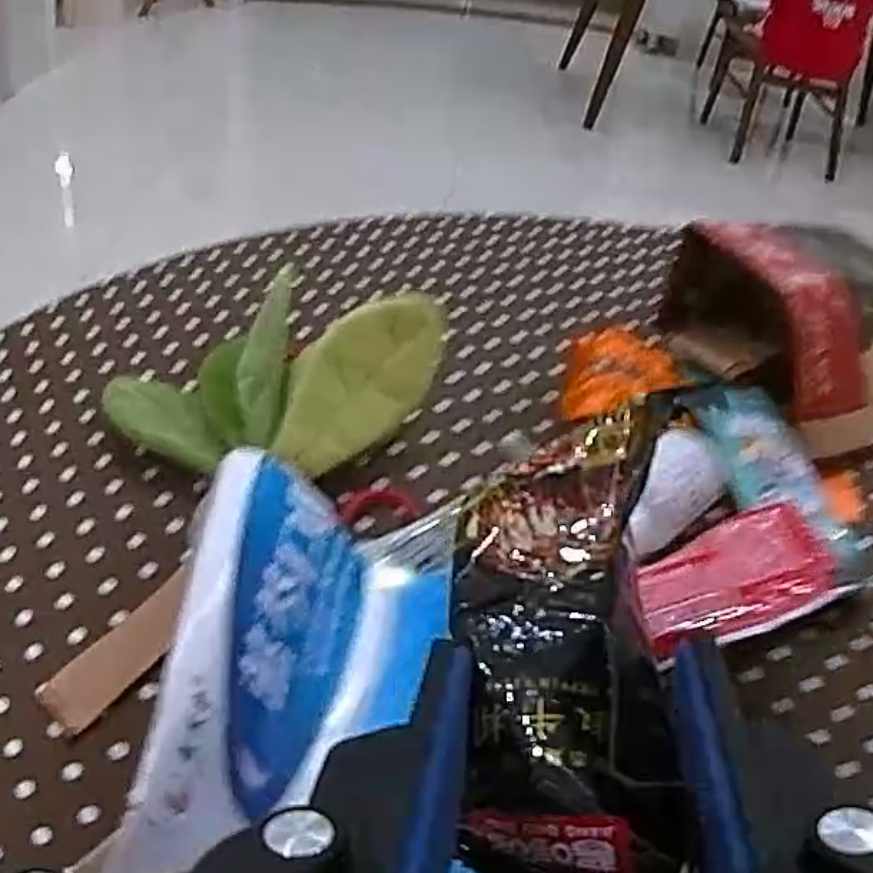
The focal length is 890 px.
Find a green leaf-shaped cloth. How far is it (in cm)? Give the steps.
Location: (304, 391)
Edges: (169, 463), (427, 293)
Size in the image = sqrt((427 - 169)^2 + (463 - 293)^2) = 309 px
True size ≈ 9.2 cm
Depth = focal length * true size / size in the image = 890 * 9.2 / 309 = 26.5 cm
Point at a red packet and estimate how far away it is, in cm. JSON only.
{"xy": [733, 577], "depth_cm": 22.7}
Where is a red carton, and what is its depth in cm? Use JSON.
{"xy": [790, 319], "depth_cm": 28.2}
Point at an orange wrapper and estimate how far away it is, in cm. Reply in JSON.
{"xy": [611, 369], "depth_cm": 28.1}
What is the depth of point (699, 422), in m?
0.272
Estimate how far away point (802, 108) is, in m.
3.491
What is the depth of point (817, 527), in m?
0.241
